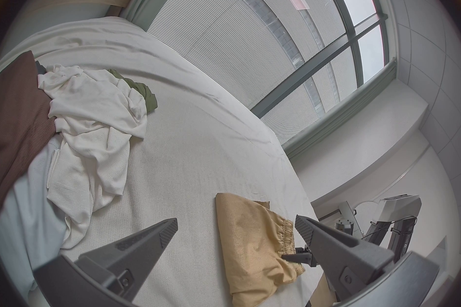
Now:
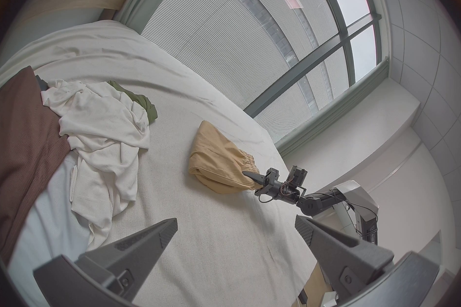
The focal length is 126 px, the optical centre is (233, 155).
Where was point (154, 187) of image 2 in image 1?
[146, 181]
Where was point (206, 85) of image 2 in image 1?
[213, 82]
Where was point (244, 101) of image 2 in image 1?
[251, 102]
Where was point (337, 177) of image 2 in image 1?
[346, 181]
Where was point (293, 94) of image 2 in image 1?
[301, 94]
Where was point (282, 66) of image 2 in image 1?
[288, 68]
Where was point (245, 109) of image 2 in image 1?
[251, 109]
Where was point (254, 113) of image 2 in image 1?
[260, 114]
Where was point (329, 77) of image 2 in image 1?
[337, 77]
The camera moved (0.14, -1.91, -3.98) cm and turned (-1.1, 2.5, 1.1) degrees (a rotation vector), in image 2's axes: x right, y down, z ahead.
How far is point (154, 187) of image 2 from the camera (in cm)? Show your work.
In image 1: (146, 181)
Lens distortion: too large to triangulate
Depth ≈ 22.0 cm
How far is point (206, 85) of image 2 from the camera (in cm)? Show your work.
In image 1: (213, 82)
Lens distortion: too large to triangulate
Depth ≈ 87.5 cm
